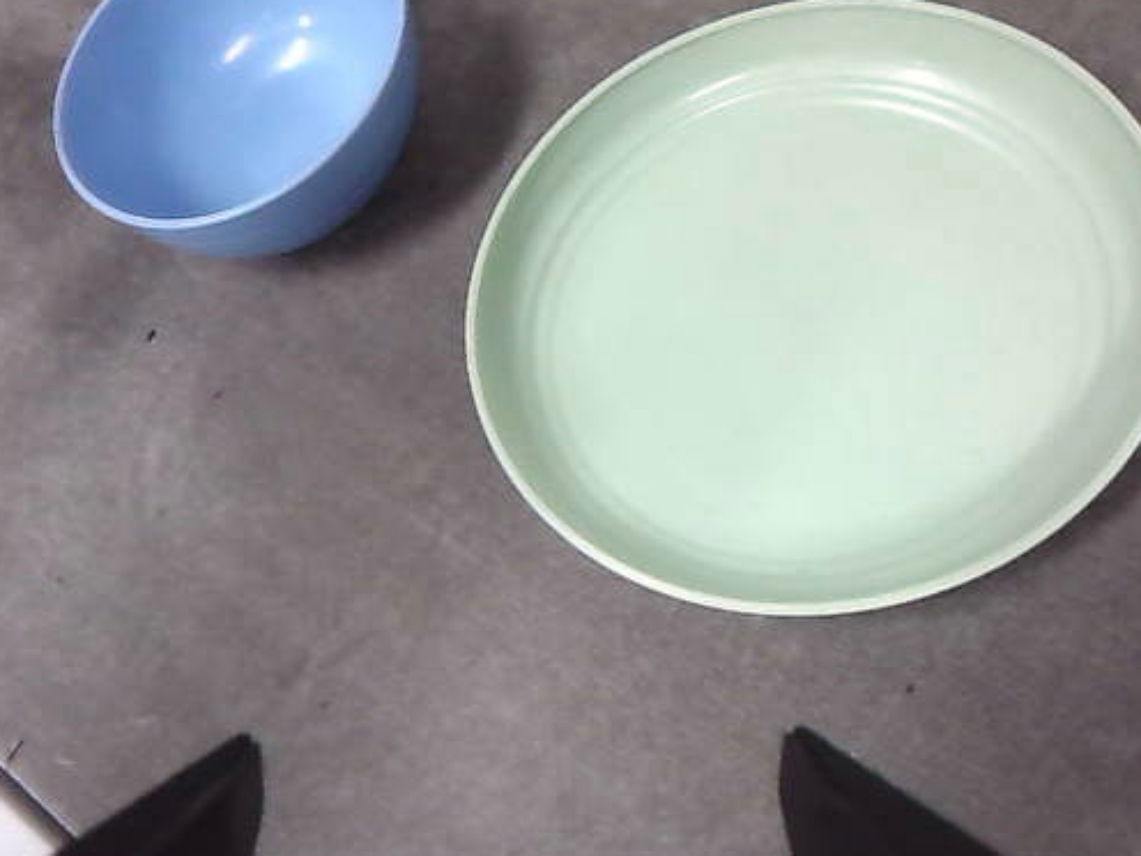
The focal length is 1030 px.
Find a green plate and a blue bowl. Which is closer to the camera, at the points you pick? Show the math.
Green plate: pixel (831, 291), depth: about 32.2 cm
Blue bowl: pixel (233, 111), depth: about 41.5 cm
Comparison: 32.2 < 41.5
Closer to the camera: green plate
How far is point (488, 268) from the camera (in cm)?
33.7
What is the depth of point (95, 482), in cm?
38.1
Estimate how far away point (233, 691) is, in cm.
33.7
